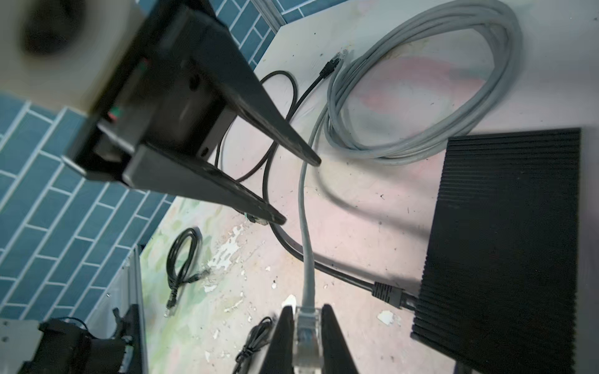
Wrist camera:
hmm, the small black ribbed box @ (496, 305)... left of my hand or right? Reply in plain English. Horizontally, the small black ribbed box @ (496, 305) is offset from the gripper to the right.
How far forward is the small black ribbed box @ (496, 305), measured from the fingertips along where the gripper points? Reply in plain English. Ignoring sideways offset, the small black ribbed box @ (496, 305) is ahead of the fingertips along the tool axis by 0.014 metres.
